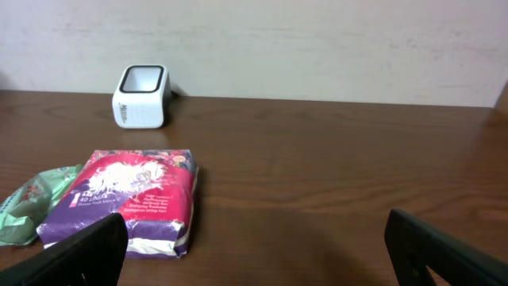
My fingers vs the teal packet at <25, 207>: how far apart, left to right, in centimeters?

22.3 left

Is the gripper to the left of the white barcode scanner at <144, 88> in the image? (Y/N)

N.

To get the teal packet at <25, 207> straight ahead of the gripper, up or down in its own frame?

down

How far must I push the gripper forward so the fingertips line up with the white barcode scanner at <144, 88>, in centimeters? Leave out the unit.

39.4

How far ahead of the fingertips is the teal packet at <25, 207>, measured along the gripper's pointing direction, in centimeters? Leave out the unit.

12.8

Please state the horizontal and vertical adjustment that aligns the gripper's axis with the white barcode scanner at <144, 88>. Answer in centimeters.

20.0 left, 3.5 down

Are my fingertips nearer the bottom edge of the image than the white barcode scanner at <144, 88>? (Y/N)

Y.

